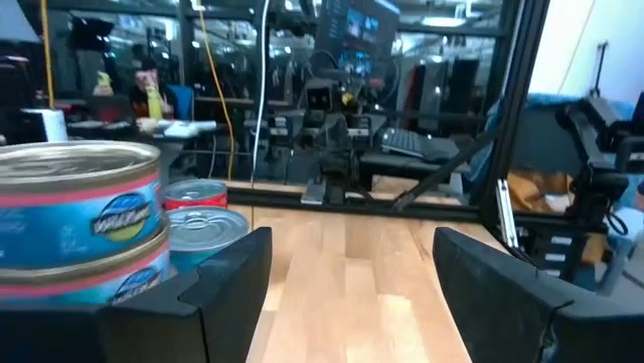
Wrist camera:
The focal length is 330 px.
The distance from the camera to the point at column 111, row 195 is 5.8in.
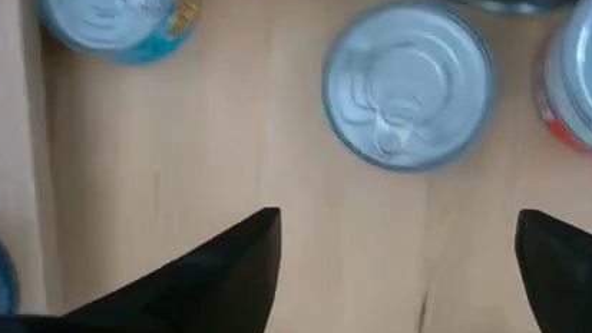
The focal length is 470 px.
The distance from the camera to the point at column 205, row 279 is 2.9in.
